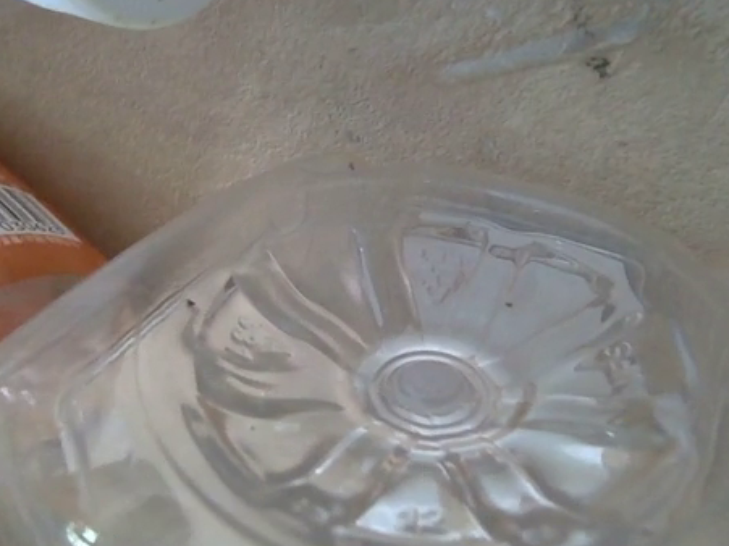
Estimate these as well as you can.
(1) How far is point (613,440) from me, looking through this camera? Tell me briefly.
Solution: That's 0.077 m.
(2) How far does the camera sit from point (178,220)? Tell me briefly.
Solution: About 0.107 m.
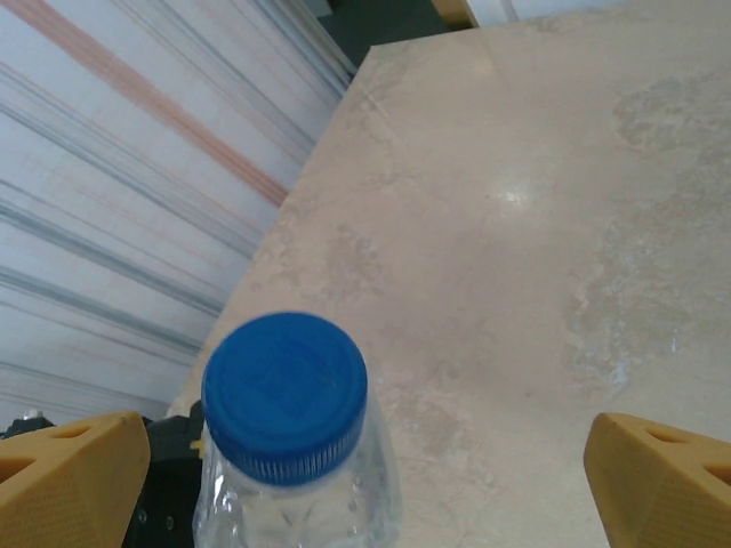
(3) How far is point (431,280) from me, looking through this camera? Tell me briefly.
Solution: That's 0.488 m.
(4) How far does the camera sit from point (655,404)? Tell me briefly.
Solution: About 0.321 m.
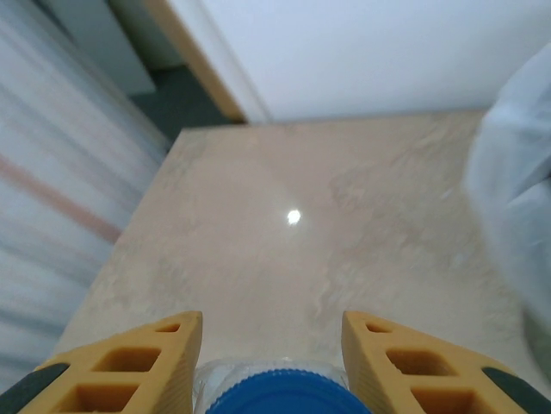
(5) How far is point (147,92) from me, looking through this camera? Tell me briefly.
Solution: That's 3.049 m.
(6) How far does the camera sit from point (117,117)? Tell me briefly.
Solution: About 0.776 m.
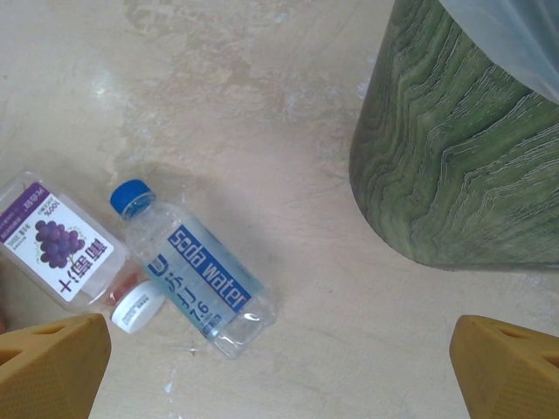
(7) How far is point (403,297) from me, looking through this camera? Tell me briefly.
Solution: That's 0.295 m.
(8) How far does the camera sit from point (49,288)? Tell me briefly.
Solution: About 0.261 m.
